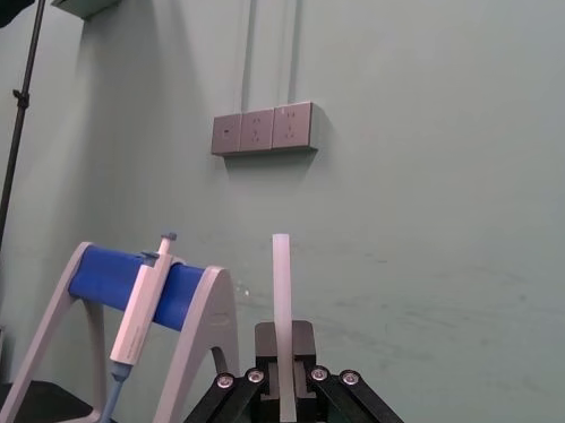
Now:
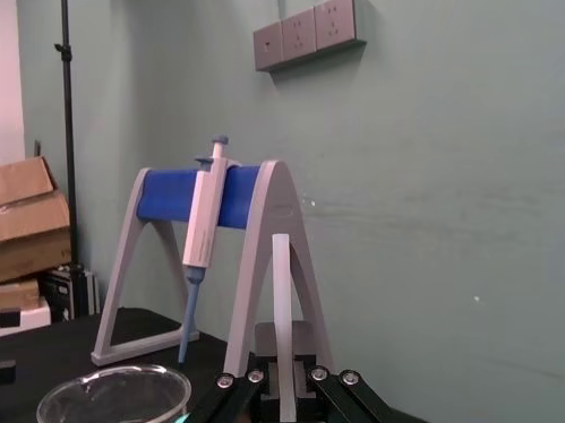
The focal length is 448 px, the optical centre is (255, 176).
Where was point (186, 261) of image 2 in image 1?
[113, 356]
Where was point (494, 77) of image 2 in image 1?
[426, 206]
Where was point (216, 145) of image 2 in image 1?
[164, 240]
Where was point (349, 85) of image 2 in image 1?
[297, 185]
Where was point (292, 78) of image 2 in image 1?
[245, 168]
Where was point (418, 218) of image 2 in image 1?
[345, 325]
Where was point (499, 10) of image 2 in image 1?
[436, 148]
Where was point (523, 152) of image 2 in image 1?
[445, 279]
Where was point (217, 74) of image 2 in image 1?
[173, 147]
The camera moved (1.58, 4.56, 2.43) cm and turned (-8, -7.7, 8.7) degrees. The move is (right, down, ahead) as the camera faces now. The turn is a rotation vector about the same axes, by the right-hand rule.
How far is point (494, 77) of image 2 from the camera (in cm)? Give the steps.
Same point in image 1: (426, 206)
Lens distortion: small
Corrected for the turn = (426, 206) rotated by (8, 7.7, -8.7) degrees = (498, 111)
Parallax in y = 111 - 77 = 34 px
Pixels from centre = 111 - 176 = -65 px
Depth = (focal length * move down - pixels from centre * move ahead) / parallax = (448 * 4.56 - (-65) * 2.43) / 34 = (2042.88 - (-157.95)) / 34 = 2200.83 / 34 = 64.7 cm
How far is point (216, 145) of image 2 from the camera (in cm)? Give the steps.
Same point in image 1: (164, 240)
Lens distortion: small
Corrected for the turn = (164, 240) rotated by (8, 7.7, -8.7) degrees = (232, 185)
Parallax in y = 185 - 145 = 40 px
Pixels from centre = 185 - 176 = 9 px
Depth = (focal length * move down - pixels from centre * move ahead) / parallax = (448 * 4.56 - 9 * 2.43) / 40 = (2042.88 - 21.87) / 40 = 2021.01 / 40 = 50.5 cm
